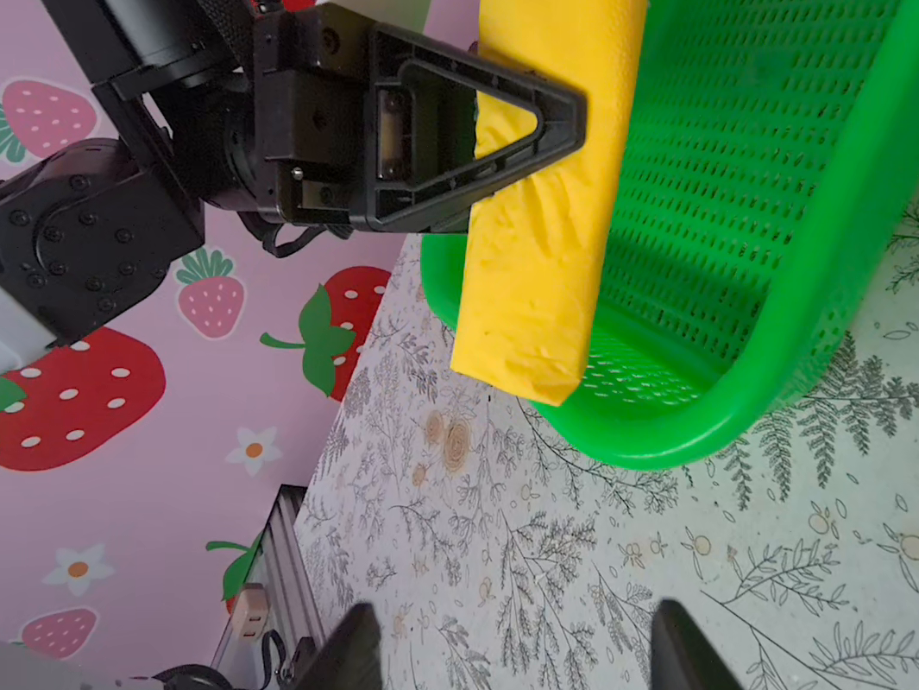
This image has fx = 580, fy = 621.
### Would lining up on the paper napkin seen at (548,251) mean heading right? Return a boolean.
True

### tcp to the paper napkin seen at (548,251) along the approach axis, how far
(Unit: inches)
4.7

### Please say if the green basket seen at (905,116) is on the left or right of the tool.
right

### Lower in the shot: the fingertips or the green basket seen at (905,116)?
The fingertips

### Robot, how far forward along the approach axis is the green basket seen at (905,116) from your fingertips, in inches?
4.3

